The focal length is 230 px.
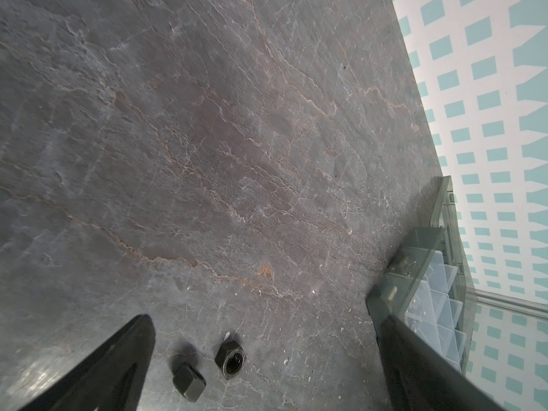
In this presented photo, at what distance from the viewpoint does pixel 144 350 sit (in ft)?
0.310

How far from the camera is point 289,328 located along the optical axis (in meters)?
0.235

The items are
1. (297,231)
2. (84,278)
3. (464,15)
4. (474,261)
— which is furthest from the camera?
(474,261)

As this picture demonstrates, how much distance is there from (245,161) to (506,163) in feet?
1.968

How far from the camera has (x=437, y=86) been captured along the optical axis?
46.8 centimetres

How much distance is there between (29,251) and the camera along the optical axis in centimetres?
11.4

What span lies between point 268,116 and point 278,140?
2.4 centimetres

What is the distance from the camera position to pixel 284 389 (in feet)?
0.762

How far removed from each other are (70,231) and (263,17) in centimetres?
22.2

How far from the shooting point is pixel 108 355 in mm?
73

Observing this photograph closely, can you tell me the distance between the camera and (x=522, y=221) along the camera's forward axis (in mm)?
576

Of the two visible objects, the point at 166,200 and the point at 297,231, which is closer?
the point at 166,200

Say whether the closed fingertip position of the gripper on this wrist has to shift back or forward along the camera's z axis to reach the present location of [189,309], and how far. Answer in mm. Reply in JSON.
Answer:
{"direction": "forward", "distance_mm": 74}

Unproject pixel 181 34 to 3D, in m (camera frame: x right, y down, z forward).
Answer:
(-0.068, -0.117, 0.161)

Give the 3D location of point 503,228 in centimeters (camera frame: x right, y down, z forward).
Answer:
(58.6, 5.5, 61.5)

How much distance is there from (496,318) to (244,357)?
37.86 inches

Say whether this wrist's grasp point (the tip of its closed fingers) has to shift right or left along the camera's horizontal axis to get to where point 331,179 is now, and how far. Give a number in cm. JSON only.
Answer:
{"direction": "right", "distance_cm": 7.2}

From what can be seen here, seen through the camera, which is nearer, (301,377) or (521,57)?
(301,377)

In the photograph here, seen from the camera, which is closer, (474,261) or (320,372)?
(320,372)

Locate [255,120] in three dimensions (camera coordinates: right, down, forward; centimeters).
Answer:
(-1.7, -7.3, 20.5)

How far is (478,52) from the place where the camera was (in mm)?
402

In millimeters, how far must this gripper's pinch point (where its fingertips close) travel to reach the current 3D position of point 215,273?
97

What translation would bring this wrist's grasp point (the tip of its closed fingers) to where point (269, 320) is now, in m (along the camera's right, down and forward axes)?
(0.000, 0.052, 0.123)

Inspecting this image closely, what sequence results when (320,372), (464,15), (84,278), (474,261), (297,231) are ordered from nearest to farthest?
(84,278) → (297,231) → (320,372) → (464,15) → (474,261)

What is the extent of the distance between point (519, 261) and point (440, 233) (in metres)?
0.494

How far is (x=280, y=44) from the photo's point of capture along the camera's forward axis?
0.223m

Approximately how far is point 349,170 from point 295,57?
0.465 feet
